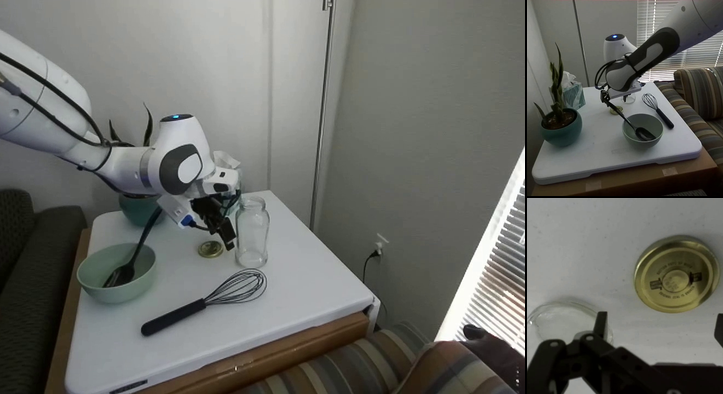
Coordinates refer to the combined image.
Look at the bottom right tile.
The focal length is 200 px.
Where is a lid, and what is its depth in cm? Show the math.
Pixel: (676, 276)
Endpoints: (644, 303), (706, 246)
Apparent size = √((706 − 644)² + (303 − 246)²) = 84 px
True size ≈ 6.7 cm
Depth = focal length × true size / apparent size = 200 × 6.7 / 84 = 16.0 cm
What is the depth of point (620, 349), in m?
0.097
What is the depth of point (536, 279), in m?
0.175
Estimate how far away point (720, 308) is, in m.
0.184
